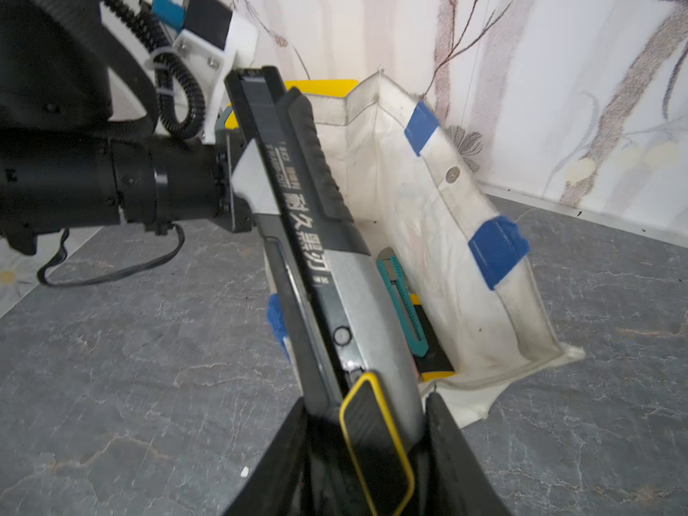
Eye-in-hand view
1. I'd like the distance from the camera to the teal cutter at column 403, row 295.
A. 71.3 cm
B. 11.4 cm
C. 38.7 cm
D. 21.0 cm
C
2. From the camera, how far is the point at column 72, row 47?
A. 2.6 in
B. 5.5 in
B
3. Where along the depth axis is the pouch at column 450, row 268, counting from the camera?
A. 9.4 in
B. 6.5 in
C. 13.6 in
A
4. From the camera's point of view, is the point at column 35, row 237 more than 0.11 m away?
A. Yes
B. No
A
